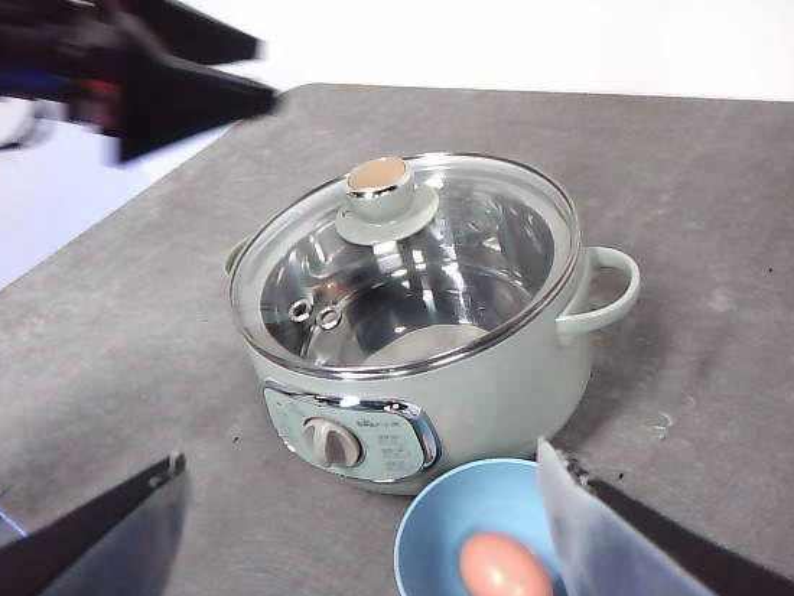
Operator question: how far should I jog the arm left/right and up/down to center on the egg? Answer in a sentence.
Shift 75 mm to the right and 176 mm down.
gripper has to go left to reach the plate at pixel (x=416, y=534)?
no
What is the remaining forward travel for the fingers to reach the egg? Tell me briefly.
Something like 171 mm.
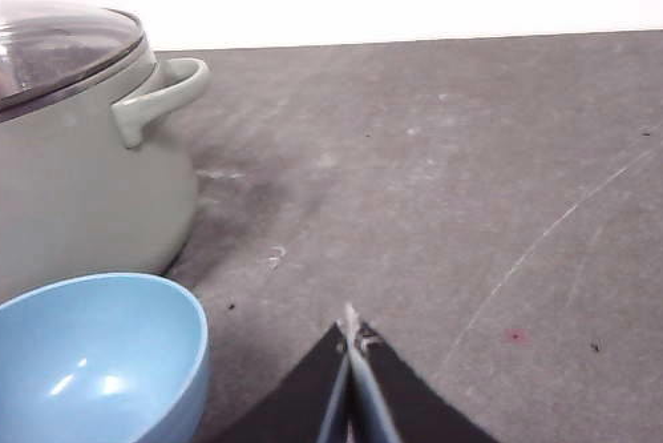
Operator question: how far should I jog the arm left/right and up/down to center on the bowl at pixel (x=64, y=374)? Answer in a sentence.
Shift 136 mm to the left and 99 mm down.
What is the remaining forward travel for the fingers to reach the bowl at pixel (x=64, y=374)? Tell me briefly.
Something like 124 mm.
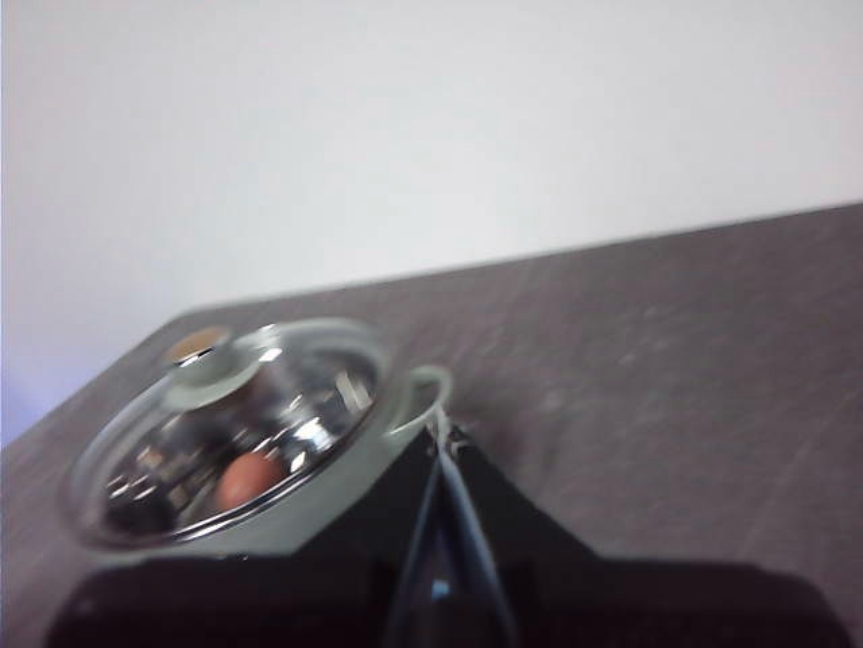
Operator question: how far should I jog the arm left/right and up/down to center on the steamer? Answer in a sentence.
Shift 52 mm to the left and 138 mm down.
What is the remaining forward travel for the fingers to reach the steamer? Tell me briefly.
Something like 184 mm.
